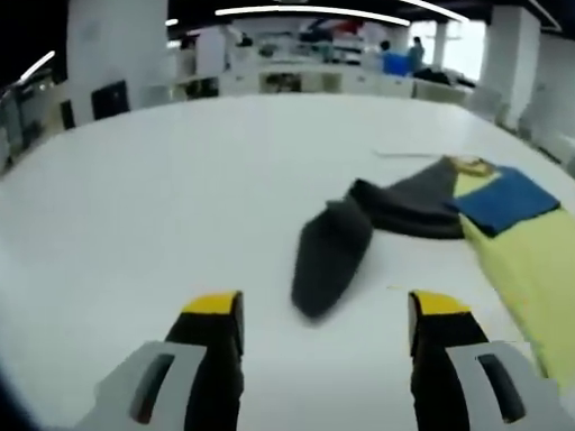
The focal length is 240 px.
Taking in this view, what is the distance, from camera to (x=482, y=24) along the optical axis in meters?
2.313

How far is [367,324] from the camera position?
170mm

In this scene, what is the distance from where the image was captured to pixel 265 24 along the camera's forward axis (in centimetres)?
458.6

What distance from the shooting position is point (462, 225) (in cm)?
23.5

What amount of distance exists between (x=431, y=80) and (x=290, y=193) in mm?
2702

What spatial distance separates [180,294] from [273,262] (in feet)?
0.319

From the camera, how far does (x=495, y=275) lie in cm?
17.5

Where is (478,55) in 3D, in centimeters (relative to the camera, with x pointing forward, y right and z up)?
(276.1, 368.5, 315.1)

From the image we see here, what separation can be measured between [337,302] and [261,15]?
6617mm

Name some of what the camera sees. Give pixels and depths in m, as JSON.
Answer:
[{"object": "grey sleeve", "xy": [331, 249], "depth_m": 0.210}]

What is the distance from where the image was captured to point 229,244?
0.822 ft

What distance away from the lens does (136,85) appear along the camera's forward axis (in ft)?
5.687

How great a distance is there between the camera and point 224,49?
1.683 meters

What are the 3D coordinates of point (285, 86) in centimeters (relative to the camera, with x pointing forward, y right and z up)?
(397.2, -9.5, 235.4)

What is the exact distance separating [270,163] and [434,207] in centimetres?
26.4

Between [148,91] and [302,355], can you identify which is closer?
[302,355]

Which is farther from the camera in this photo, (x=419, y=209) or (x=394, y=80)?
(x=394, y=80)

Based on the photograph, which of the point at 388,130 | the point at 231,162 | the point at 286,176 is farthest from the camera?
the point at 388,130
